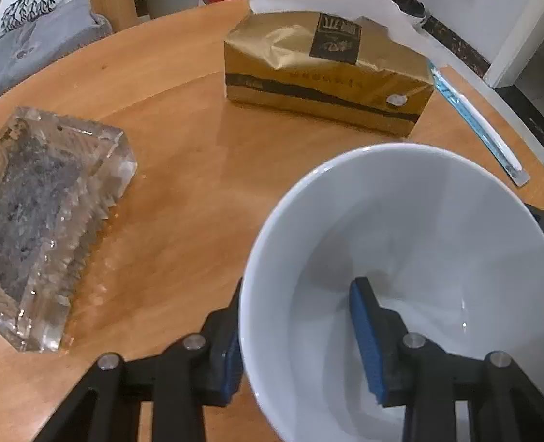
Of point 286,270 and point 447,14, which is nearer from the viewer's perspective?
point 286,270

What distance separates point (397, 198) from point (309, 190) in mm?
46

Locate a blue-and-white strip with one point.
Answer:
[475, 119]

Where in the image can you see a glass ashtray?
(35,220)

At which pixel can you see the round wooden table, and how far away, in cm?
(189, 133), 22.0 cm

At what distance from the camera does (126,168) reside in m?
0.18

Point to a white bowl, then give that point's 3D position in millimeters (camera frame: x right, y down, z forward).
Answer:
[407,249], at (63, 14, 129)

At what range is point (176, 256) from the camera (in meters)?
0.18

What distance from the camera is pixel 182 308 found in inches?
6.46

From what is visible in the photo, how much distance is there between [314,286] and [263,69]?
0.15 metres

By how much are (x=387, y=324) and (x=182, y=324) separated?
4.67 inches

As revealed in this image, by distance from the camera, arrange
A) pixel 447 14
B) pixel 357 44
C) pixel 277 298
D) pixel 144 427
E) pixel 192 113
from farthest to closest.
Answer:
pixel 447 14 → pixel 192 113 → pixel 357 44 → pixel 144 427 → pixel 277 298

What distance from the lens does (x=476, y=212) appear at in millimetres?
105

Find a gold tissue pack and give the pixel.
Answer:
[330, 75]

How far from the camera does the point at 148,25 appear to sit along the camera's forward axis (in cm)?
29.8

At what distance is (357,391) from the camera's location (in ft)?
0.35

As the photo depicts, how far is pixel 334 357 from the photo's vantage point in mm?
116

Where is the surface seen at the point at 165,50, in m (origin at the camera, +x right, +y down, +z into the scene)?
(-0.122, -0.183, 0.270)

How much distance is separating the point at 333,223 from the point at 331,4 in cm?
16.2

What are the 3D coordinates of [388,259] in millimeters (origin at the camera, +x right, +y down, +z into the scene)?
(54, 19, 131)

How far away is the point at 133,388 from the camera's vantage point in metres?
0.07

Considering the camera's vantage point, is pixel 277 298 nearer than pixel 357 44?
Yes
